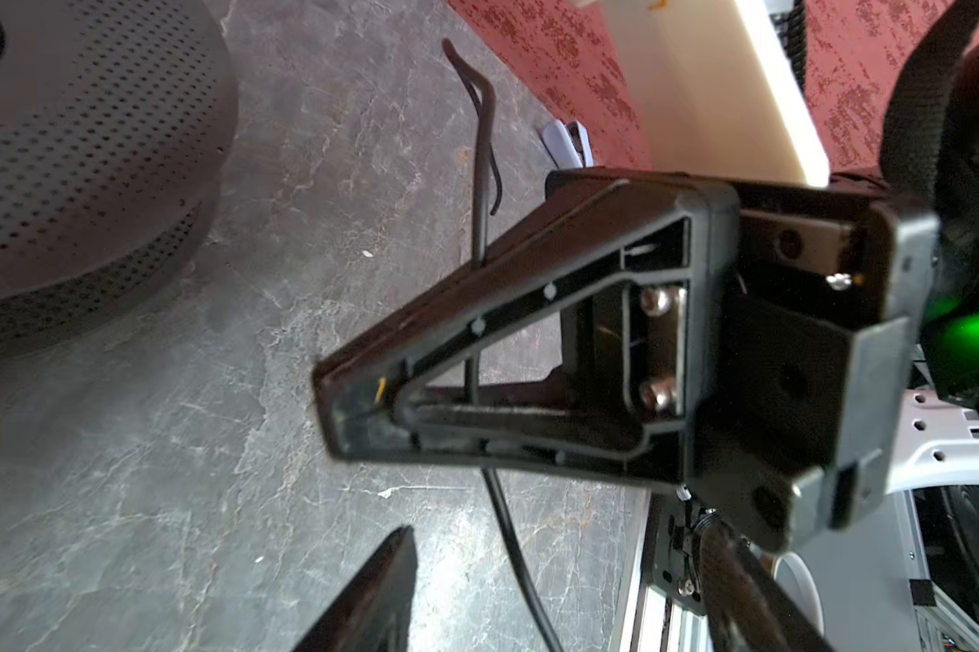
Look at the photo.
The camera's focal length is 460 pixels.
Please report the distance between the fingertips and the grey perforated spool at pixel (x=64, y=156). Give it in metres. Answer: 0.222 metres
